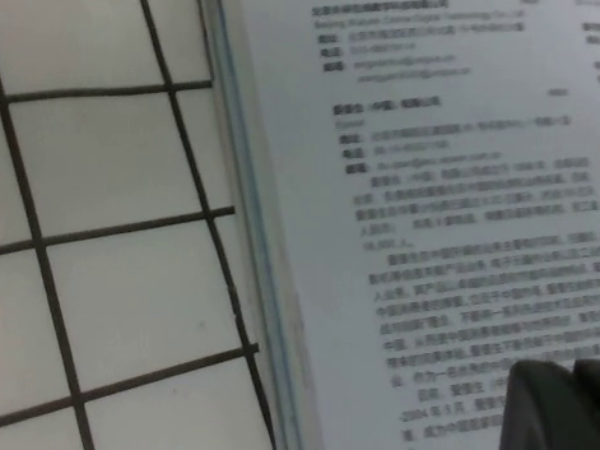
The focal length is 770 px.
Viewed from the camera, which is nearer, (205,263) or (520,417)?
(520,417)

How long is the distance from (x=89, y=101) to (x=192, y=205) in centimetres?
5.1

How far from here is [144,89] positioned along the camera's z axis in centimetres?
27.9

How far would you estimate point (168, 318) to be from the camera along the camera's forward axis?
0.251 meters

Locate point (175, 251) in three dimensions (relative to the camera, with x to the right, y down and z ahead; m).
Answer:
(-0.043, 0.009, 0.261)

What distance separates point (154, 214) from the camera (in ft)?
0.864

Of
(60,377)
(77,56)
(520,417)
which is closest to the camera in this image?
(520,417)

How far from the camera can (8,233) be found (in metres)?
0.239

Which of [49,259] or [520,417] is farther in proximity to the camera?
[49,259]

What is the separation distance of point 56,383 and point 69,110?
3.61 inches

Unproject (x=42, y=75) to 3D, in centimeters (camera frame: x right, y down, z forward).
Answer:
(-8.8, -5.1, 26.0)

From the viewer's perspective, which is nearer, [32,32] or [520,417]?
[520,417]

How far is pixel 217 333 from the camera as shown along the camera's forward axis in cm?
26.0

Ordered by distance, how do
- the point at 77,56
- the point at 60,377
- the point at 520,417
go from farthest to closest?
the point at 77,56, the point at 60,377, the point at 520,417

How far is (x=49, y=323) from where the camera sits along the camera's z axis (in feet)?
0.775

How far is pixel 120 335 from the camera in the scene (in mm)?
243

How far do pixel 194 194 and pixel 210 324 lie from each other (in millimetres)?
47

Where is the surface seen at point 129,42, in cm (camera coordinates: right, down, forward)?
(-6.3, -6.7, 28.1)

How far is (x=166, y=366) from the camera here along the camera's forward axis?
0.812 feet

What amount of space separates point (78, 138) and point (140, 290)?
0.184 ft

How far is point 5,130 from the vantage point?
0.252m

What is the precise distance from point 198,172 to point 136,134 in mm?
25
